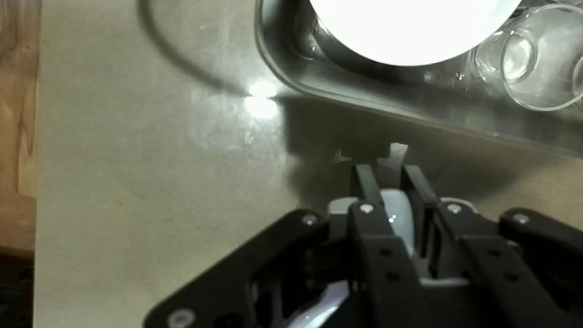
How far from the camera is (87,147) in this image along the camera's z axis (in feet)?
0.690

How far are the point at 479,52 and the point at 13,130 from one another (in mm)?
1310

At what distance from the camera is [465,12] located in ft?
0.903

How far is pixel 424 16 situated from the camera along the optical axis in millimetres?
280

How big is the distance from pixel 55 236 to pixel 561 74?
1.301 feet

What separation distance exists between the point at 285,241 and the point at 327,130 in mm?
98

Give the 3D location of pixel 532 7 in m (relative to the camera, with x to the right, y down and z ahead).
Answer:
(0.176, -0.114, 0.283)

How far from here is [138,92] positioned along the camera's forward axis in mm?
199

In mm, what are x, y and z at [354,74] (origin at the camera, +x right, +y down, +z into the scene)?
(54, -76, 338)

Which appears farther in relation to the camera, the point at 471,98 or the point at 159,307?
the point at 471,98

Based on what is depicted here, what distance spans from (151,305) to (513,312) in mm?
213

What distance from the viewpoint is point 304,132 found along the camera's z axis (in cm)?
19.9

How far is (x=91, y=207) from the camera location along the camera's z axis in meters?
0.221

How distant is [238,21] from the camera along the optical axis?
0.605 ft

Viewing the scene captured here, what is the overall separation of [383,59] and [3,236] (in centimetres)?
147.9

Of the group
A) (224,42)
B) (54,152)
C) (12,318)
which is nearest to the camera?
(224,42)

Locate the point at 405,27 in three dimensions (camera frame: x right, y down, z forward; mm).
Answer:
(82, -98, 282)

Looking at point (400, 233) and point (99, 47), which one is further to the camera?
point (99, 47)

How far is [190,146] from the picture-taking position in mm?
206

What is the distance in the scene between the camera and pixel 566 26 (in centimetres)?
29.9

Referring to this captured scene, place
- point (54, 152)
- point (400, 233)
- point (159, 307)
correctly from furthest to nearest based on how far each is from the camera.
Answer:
point (54, 152), point (400, 233), point (159, 307)

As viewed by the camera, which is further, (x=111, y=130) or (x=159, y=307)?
(x=111, y=130)

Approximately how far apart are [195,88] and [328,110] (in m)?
0.065
